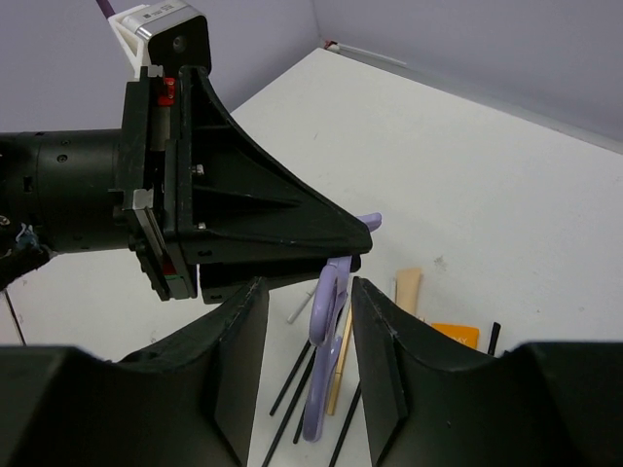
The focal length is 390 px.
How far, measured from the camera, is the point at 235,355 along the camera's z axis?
8.8cm

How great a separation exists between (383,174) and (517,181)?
16.8 centimetres

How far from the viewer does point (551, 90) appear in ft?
1.679

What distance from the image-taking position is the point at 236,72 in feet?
2.347

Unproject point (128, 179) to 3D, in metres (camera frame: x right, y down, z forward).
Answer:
(-0.066, -0.019, 0.140)

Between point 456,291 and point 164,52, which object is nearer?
point 164,52

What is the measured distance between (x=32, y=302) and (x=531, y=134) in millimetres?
739

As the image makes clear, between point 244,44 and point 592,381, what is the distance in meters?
0.766

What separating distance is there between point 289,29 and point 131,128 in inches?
27.11

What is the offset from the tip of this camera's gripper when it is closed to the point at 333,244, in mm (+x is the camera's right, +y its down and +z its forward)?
(11, -15, 15)

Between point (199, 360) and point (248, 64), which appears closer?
point (199, 360)

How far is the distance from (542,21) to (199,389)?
57.5cm

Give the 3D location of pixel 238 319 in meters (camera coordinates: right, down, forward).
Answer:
(-0.018, 0.022, 0.098)

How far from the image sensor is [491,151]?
51.2 centimetres

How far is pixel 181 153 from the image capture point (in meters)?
0.158

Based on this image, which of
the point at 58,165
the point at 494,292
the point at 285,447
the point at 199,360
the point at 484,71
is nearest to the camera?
the point at 199,360

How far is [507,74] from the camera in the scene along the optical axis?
1.780 ft

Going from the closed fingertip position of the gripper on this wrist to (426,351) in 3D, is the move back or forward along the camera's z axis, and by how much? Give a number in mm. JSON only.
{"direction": "back", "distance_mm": 73}

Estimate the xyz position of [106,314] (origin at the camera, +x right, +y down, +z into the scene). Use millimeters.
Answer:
(-267, 110, 505)

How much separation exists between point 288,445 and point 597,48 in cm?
54.9

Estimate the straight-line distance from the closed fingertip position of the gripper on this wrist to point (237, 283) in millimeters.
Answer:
45

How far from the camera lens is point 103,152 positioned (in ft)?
0.526

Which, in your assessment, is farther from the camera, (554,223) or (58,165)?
(554,223)

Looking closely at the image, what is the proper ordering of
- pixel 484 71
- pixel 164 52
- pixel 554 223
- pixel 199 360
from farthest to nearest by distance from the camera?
pixel 484 71, pixel 554 223, pixel 164 52, pixel 199 360

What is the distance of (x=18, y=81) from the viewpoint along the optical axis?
504 mm

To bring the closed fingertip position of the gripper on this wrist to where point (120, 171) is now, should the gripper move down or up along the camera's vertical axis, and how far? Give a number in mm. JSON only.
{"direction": "up", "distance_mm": 43}

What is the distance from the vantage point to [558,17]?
0.446 m
